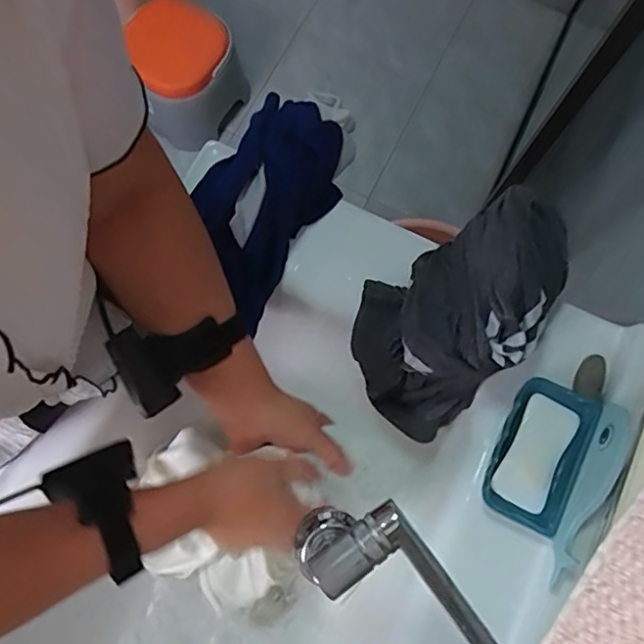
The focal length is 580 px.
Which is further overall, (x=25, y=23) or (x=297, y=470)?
(x=297, y=470)

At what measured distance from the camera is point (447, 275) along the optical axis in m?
0.531

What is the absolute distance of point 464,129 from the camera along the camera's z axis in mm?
1490

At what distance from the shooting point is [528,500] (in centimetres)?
53.7

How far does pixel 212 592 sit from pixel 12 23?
58.9 centimetres

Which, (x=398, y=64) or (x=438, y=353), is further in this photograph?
(x=398, y=64)

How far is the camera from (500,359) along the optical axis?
495 millimetres

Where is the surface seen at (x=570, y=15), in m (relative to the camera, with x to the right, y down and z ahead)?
(0.647, -0.800, 1.503)

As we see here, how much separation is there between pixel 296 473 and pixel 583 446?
10.27 inches

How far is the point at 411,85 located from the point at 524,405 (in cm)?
118.5

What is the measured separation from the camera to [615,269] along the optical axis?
1.167 metres

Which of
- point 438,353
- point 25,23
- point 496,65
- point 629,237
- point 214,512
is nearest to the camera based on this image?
point 25,23

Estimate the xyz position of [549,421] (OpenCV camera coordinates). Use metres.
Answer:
(0.216, 0.094, 0.557)

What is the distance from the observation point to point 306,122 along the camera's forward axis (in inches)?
22.82

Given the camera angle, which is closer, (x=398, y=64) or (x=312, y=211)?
(x=312, y=211)

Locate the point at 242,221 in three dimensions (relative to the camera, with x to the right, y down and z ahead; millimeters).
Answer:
(-73, -92, 528)

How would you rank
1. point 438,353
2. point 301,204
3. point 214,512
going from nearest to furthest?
1. point 214,512
2. point 438,353
3. point 301,204

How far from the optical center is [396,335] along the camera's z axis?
540 mm

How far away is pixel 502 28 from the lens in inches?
59.64

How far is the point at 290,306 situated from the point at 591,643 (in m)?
0.461

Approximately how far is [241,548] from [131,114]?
336 mm

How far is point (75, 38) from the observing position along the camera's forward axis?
0.860ft

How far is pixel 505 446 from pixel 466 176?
1.100 meters
